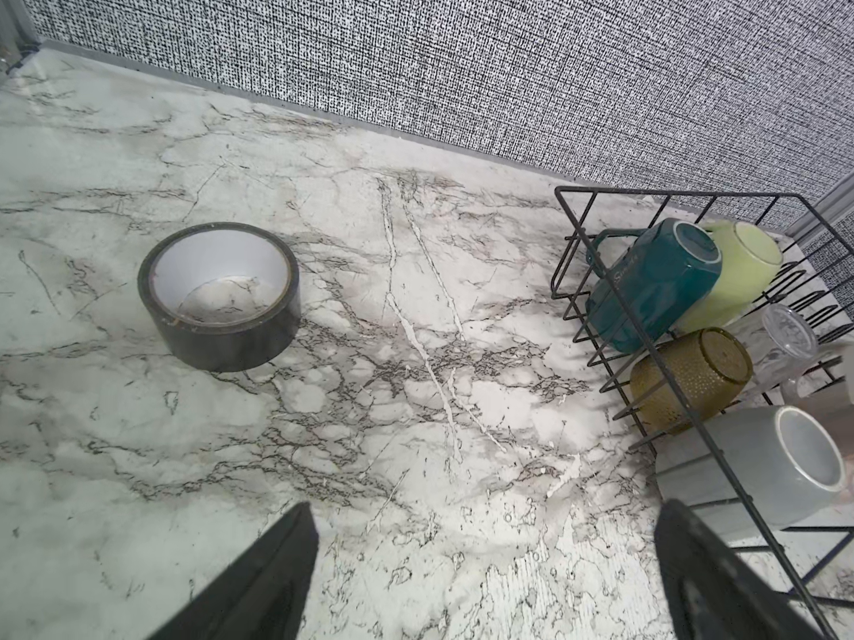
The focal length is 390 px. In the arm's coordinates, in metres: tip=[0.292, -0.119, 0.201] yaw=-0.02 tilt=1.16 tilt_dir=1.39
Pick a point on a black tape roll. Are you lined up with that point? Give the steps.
Black tape roll: at (219, 272)
Where the gripper would land if lowered straight down: (374, 590)
Error right in the picture ~ -0.155 m
Error up in the picture ~ 0.195 m
Picture right, in the arm's axes = (cos(yaw), sin(yaw)) = (cos(-0.02), sin(-0.02)) = (1.000, -0.020)
Picture up, in the arm's axes = (-sin(yaw), cos(yaw)) = (0.020, 1.000)
Move = error right * picture right + error up * picture up = -0.155 * (1.000, -0.020) + 0.195 * (0.020, 1.000) = (-0.151, 0.198) m
New position = tip + move = (0.292, -0.119) + (-0.151, 0.198) = (0.141, 0.079) m
Length of the move = sqrt((-0.151)**2 + 0.198**2) = 0.249 m
Lined up (within 0.02 m)? 0.249 >= 0.02, so no
